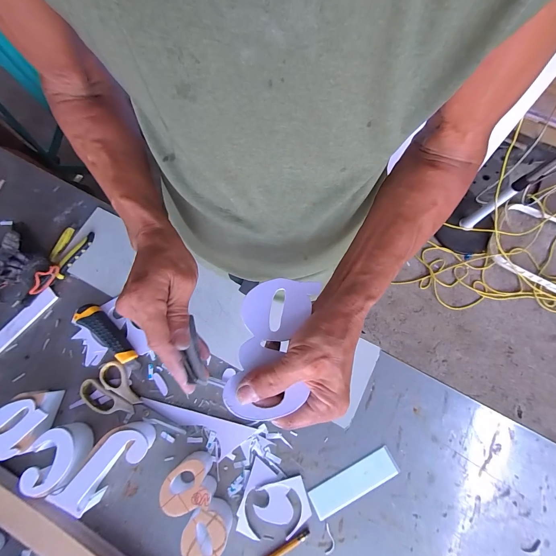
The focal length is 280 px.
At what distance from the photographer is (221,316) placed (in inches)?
19.69

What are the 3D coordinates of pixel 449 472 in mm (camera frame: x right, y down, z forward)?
(253, 288, 418)

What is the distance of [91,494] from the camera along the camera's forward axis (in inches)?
15.87

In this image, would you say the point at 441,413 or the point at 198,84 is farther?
the point at 441,413

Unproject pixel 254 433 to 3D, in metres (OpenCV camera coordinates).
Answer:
(-0.038, 0.243, 0.443)

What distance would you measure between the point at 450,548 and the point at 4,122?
1.938m

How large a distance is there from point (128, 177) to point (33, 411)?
0.393 meters

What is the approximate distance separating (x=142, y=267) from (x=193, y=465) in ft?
1.013

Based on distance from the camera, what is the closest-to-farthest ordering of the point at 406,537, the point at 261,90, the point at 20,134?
1. the point at 261,90
2. the point at 406,537
3. the point at 20,134

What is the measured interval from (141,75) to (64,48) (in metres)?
0.150

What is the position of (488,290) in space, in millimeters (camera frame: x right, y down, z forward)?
(920, 55, 1234)

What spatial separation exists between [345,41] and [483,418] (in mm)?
526

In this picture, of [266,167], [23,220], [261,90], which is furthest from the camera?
[23,220]

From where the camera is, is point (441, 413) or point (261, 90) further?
point (441, 413)

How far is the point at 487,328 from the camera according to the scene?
1.196 m

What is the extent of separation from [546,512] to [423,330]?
84.7cm

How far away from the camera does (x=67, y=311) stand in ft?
1.691

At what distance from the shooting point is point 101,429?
45.9 cm

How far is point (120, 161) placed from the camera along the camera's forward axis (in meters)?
0.311

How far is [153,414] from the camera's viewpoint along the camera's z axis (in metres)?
0.449

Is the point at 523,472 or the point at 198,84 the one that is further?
the point at 523,472

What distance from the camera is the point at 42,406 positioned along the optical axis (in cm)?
43.4

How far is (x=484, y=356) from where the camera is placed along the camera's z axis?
46.08 inches
